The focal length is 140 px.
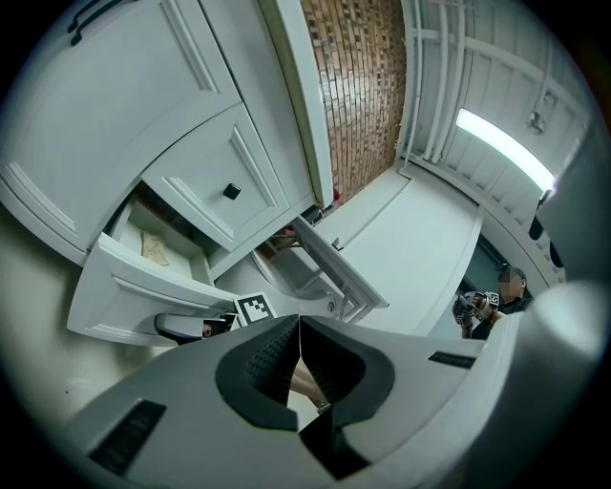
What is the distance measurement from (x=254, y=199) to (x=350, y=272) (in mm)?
445

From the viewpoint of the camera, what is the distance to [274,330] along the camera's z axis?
3.08 inches

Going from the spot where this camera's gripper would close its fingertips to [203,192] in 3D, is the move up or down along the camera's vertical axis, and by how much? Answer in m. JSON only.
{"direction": "up", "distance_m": 0.155}

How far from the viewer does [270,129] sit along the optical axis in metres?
0.244

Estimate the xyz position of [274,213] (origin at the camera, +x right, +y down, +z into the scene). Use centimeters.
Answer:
(-8.7, -8.3, 39.9)

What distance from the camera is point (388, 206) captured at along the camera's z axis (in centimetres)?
133.2

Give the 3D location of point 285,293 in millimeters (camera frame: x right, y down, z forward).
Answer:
(-88, 234, 638)

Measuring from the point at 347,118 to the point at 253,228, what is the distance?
103.5 centimetres

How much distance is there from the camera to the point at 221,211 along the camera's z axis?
0.300 m

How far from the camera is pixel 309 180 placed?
40.0 centimetres

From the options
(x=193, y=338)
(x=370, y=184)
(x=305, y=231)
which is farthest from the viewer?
(x=370, y=184)

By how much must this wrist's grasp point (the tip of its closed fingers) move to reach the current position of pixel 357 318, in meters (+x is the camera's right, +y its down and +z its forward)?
(0.230, 0.291, 0.480)

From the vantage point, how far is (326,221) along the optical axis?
1.400m

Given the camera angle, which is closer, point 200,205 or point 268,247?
point 200,205

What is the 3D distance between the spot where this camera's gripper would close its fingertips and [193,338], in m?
0.199

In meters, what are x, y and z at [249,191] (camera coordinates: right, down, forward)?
(-0.129, -0.120, 0.314)

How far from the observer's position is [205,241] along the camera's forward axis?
1.296ft

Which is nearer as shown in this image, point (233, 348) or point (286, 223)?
point (233, 348)

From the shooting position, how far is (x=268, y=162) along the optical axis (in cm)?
28.9

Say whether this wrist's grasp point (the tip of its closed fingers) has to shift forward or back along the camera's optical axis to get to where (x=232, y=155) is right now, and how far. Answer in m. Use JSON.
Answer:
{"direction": "forward", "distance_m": 0.127}

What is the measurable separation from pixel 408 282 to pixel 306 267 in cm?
86.1

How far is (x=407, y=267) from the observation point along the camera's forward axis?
3.480 feet

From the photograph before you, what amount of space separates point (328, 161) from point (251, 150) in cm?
19.9

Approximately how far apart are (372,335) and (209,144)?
32.9 centimetres

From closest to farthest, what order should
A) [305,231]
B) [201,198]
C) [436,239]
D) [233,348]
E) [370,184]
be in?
[233,348], [201,198], [305,231], [436,239], [370,184]

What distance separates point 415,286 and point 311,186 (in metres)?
1.173

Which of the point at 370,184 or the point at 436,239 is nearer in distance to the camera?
the point at 436,239
